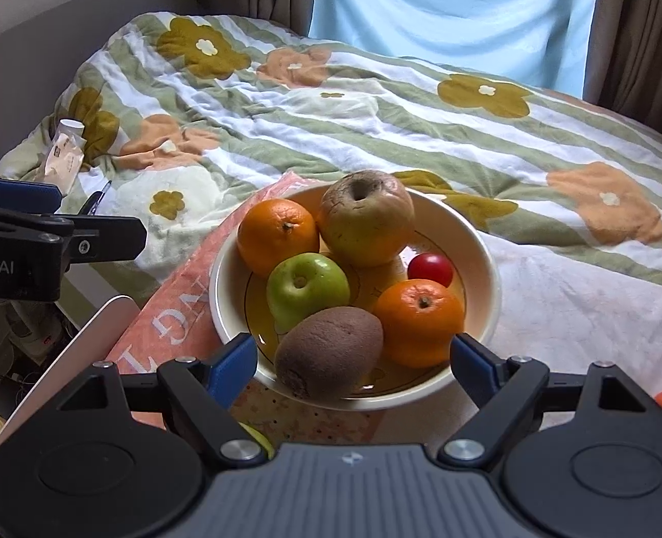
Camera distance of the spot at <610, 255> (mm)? Roughly 549 millimetres.
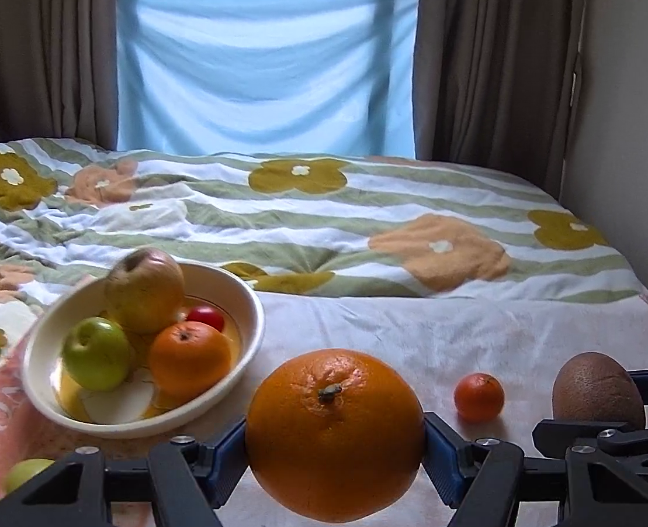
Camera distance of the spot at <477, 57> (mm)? Roughly 1280 millimetres.
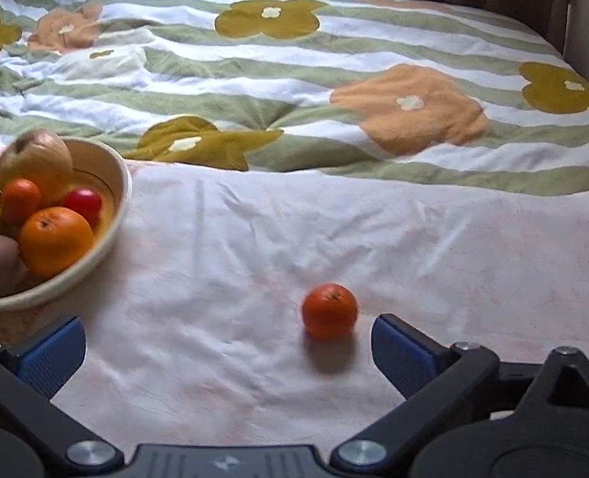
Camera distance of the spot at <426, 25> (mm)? Roughly 1015 millimetres.
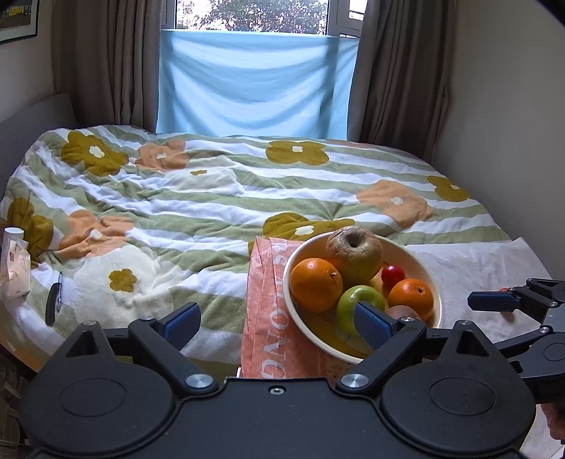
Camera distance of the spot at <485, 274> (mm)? Roughly 354 millimetres.
